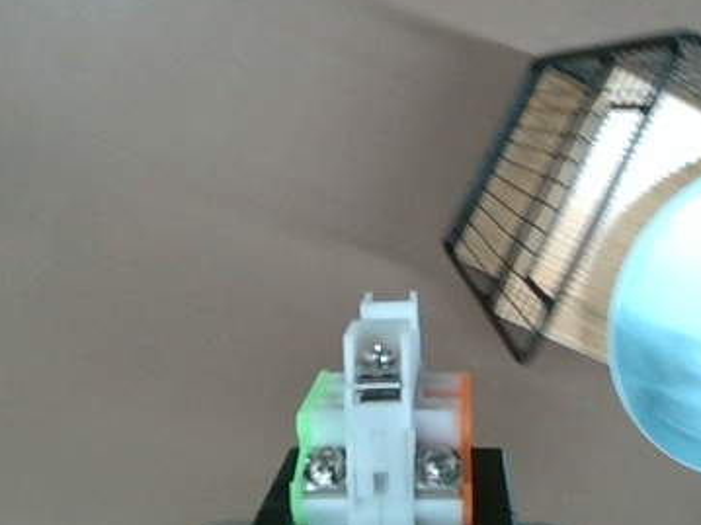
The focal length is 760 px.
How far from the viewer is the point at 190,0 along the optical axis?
1.735 feet

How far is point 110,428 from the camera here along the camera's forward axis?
59.8cm

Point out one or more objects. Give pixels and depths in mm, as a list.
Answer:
- terminal block (383, 483): 133 mm

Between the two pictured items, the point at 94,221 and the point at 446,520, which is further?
the point at 94,221

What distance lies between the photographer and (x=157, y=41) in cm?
53.5

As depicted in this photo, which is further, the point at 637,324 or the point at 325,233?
the point at 325,233

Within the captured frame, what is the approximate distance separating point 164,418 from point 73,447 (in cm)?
7.2

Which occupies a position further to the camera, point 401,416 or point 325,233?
point 325,233

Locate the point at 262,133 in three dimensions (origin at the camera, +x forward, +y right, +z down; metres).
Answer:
(0.548, -0.061, -0.092)

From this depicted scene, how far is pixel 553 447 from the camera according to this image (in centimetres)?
59.9

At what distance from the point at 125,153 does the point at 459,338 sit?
0.913 feet

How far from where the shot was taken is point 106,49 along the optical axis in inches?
21.14

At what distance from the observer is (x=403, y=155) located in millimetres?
550

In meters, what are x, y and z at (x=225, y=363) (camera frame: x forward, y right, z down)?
(0.586, -0.092, 0.076)

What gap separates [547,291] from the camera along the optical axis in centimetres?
39.6

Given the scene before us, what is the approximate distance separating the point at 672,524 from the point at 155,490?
1.380 feet

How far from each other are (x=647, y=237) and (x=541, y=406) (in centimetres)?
24.3

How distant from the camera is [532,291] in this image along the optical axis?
39.4cm
